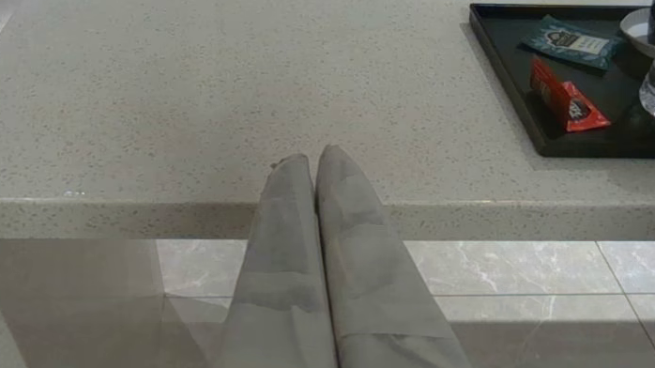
Of point column 278, row 146 and point column 647, row 5, the one sitting further away is point column 647, row 5.
